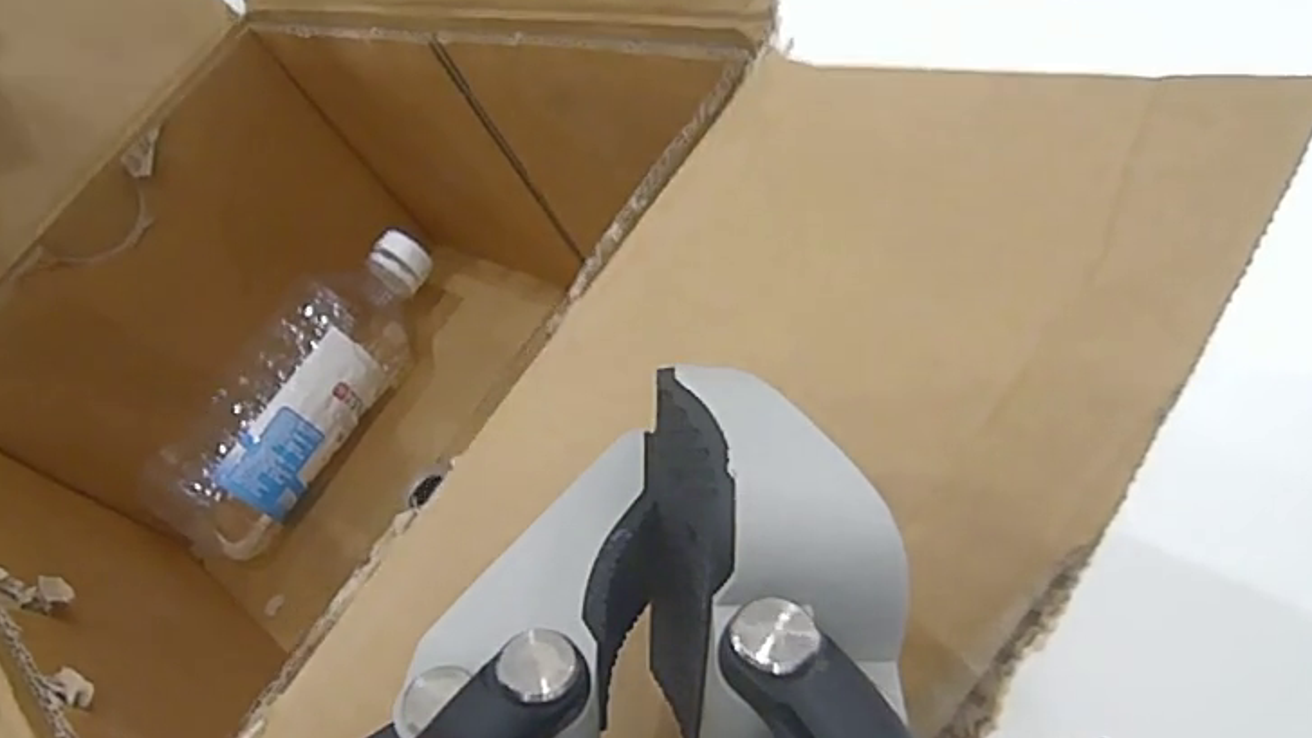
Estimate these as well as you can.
true width of the bottle @ (327, 361) ... 6.4 cm
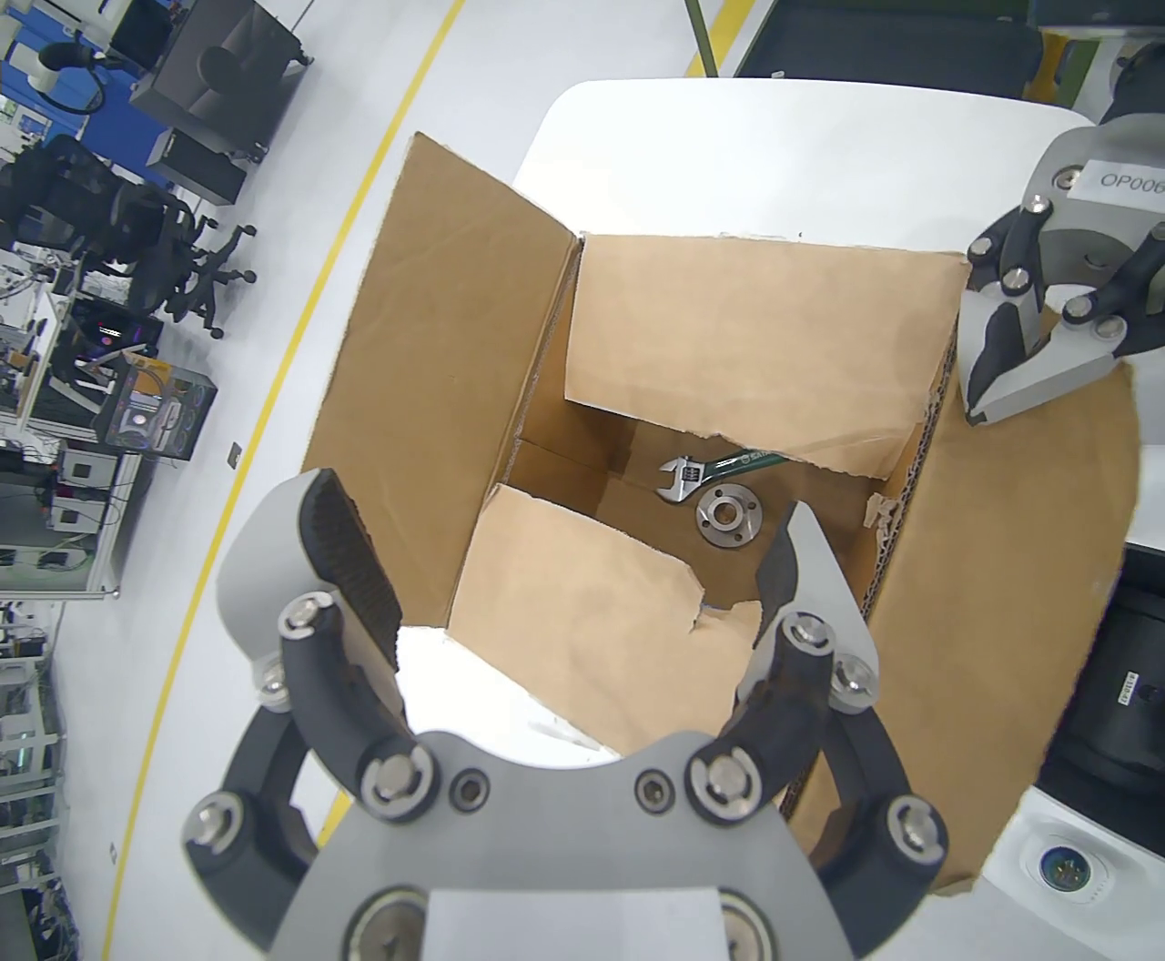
true width of the round metal flange @ (730, 515) ... 5.4 cm
